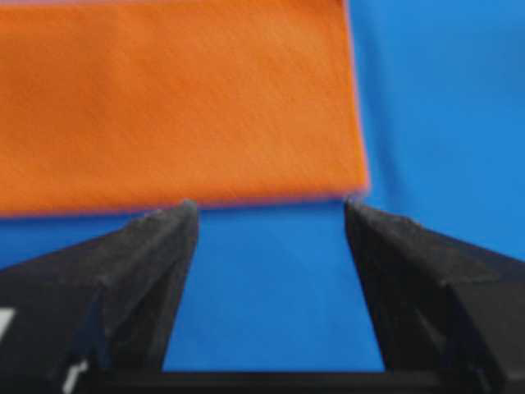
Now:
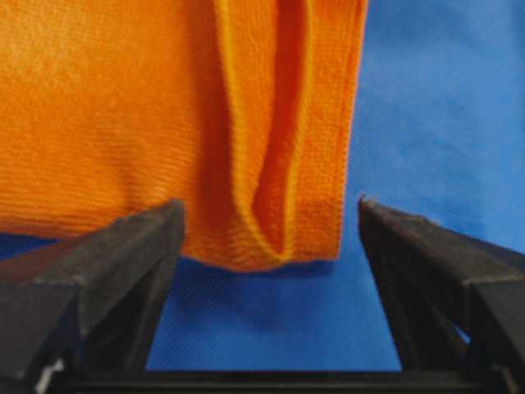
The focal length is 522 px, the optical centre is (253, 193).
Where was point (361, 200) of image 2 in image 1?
moved
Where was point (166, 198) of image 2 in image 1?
moved
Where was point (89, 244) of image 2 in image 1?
on the gripper
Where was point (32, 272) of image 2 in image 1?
on the gripper
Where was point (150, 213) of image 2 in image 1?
on the gripper
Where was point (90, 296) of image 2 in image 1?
on the gripper
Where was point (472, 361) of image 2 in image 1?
on the gripper
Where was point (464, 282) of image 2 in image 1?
on the gripper
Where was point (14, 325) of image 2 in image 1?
on the gripper
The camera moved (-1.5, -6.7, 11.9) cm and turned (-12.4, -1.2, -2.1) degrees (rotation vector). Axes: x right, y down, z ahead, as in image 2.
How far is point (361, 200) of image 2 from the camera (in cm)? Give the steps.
In image 1: it moved, so can't triangulate
Depth by eye ≈ 16.2 cm
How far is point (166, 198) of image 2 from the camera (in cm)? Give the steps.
In image 1: it moved, so can't triangulate
Depth by eye ≈ 15.7 cm
